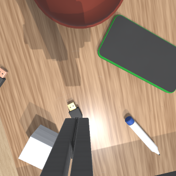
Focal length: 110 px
- distance from fingertips to the marker: 13.5 centimetres
- jaw tips to the block forward along the tool axis: 3.2 centimetres
- alignment offset from the tool axis to the block: left by 5.8 centimetres, down by 5.1 centimetres
- required lateral move for the phone: right
- the plug lateral displacement from the fingertips: left by 0.9 centimetres
